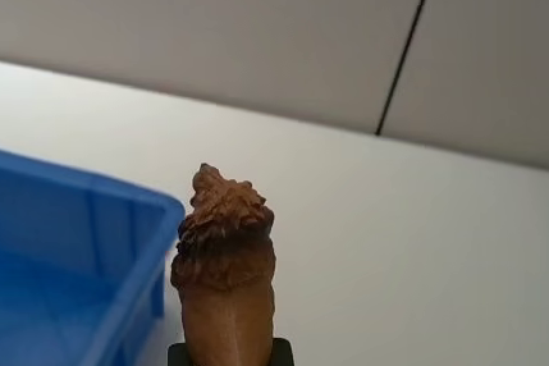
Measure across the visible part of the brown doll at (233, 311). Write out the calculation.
Actual span ≈ 2.9 cm
Edge pixels: (182, 310), (273, 312)
Span in pixels = sqrt((273 - 182)^2 + (312 - 310)^2) = 91 px
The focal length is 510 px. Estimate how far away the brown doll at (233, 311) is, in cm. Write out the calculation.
Depth = focal length * actual span / span in pixels = 510 * 2.9 / 91 = 16.3 cm
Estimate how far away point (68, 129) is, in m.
0.432
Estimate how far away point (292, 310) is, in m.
0.303
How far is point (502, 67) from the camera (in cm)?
40.5
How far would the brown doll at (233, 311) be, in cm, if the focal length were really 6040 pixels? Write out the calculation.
Depth = focal length * actual span / span in pixels = 6040 * 2.9 / 91 = 192.5 cm
